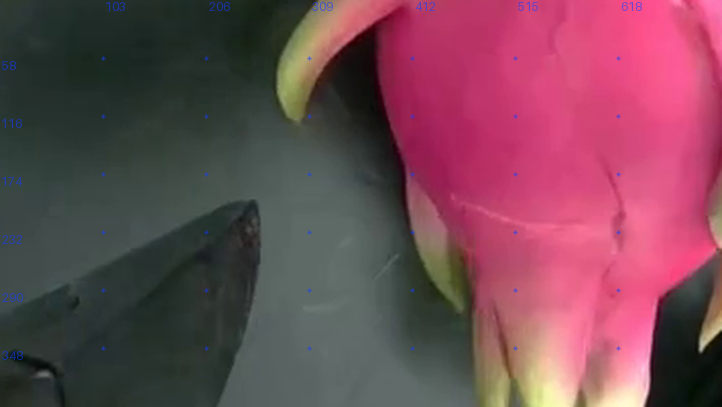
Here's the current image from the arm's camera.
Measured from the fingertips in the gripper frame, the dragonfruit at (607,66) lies one centimetre to the right, three centimetres up and zero centimetres back.
